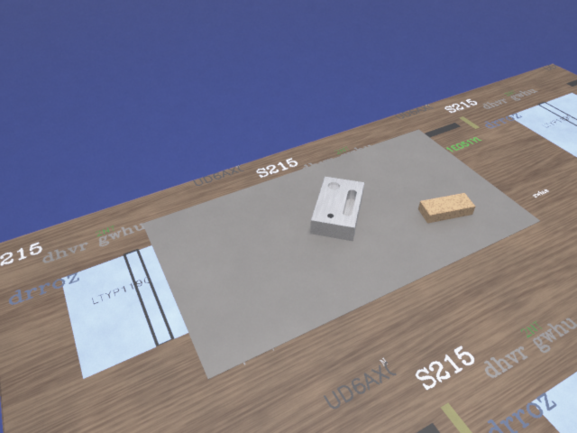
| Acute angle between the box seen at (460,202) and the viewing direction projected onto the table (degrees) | 77 |
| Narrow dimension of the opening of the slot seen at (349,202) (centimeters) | 1.1 |
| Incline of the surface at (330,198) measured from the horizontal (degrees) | 0 |
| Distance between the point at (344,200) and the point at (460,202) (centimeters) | 14.4 |
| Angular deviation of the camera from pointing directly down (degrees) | 46 |
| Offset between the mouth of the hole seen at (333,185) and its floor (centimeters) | 0.4 |
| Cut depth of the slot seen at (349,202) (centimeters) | 1.6 |
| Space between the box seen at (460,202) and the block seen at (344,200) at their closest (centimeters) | 7.2 |
